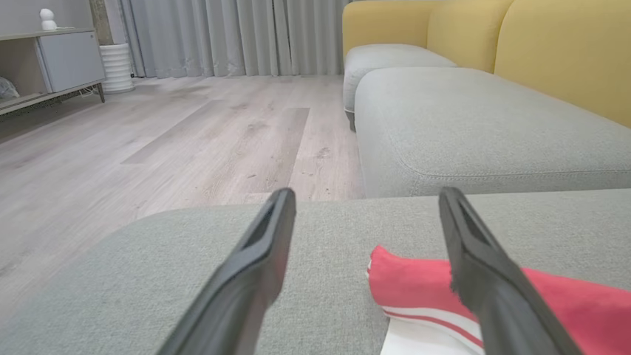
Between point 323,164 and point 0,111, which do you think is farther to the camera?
point 0,111

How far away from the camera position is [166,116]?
232.1cm

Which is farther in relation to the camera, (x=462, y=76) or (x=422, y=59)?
(x=422, y=59)

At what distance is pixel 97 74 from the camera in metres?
2.631

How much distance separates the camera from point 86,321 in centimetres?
29.2

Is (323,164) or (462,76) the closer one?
(462,76)

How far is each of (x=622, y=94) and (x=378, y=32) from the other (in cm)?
221.0

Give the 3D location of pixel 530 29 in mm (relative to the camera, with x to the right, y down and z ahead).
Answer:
(778, -539, 1199)

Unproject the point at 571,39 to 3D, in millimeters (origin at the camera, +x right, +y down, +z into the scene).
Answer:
(756, -413, 960)

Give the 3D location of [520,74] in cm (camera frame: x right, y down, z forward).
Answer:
(78.0, -39.7, 127.4)

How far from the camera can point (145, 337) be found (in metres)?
0.263

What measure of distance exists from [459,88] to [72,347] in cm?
103.2

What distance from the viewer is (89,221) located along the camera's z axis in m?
1.199

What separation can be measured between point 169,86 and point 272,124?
164.5 cm

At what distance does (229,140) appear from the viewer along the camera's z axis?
1.842 metres

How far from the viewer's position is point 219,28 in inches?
139.11

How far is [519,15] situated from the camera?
1.279m

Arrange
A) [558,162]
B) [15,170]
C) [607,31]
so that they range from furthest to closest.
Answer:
[15,170] → [607,31] → [558,162]

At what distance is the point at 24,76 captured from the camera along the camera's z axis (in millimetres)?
2228

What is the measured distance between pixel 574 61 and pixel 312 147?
3.592ft

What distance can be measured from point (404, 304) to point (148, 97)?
9.741 ft

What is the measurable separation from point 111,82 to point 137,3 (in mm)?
996

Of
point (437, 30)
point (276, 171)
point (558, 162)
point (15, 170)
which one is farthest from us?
point (437, 30)
